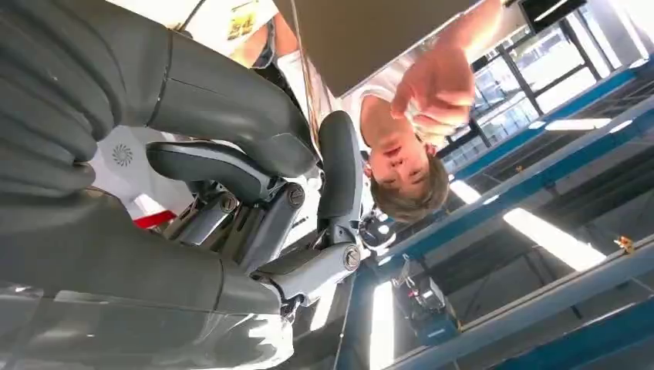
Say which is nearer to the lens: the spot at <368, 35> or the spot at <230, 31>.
the spot at <368, 35>
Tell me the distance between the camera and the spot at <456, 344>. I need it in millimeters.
2328mm
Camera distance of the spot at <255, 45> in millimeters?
697mm
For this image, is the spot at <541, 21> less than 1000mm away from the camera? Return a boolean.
false
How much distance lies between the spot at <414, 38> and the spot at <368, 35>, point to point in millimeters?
42mm
